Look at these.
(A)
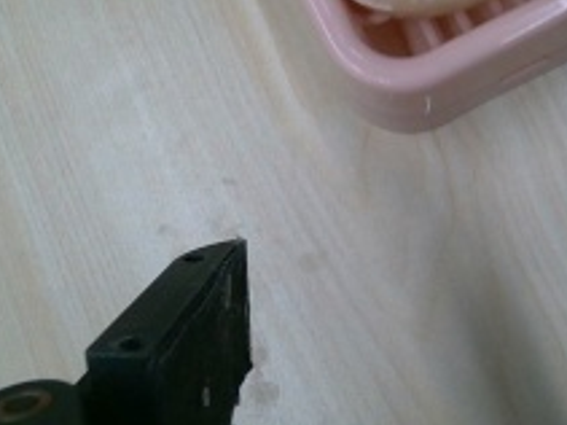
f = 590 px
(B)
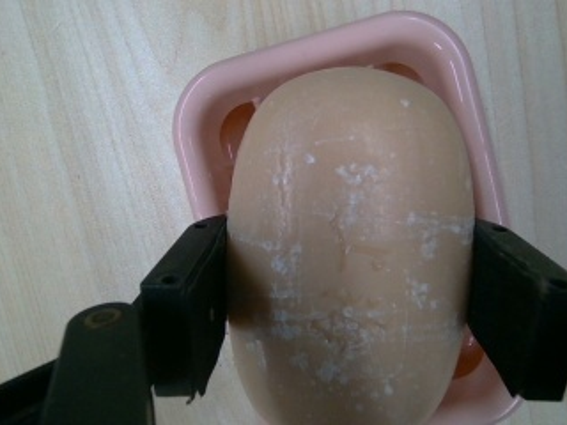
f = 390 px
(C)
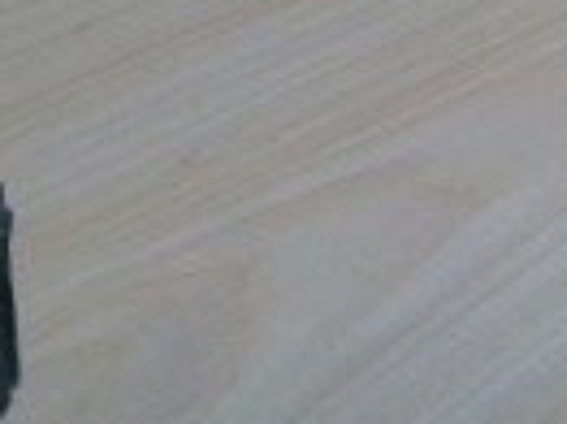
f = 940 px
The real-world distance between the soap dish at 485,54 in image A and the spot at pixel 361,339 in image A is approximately 8 centimetres.
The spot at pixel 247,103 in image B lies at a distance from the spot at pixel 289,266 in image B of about 6 centimetres.
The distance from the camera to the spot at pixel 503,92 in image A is 15 centimetres.
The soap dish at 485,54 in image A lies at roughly 12 centimetres from the camera.
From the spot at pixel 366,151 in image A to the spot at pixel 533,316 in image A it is 6 centimetres.
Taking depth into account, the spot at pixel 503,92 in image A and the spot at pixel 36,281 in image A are 15 centimetres apart.
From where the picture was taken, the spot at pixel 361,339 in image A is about 16 centimetres away.
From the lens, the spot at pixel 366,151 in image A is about 16 centimetres away.
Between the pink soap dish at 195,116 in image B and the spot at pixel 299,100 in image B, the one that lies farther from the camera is the pink soap dish at 195,116 in image B.
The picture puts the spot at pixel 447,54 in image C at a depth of 24 centimetres.
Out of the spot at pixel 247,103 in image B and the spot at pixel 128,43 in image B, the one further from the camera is the spot at pixel 128,43 in image B.
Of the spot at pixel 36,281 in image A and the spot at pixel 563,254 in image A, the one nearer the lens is the spot at pixel 563,254 in image A.
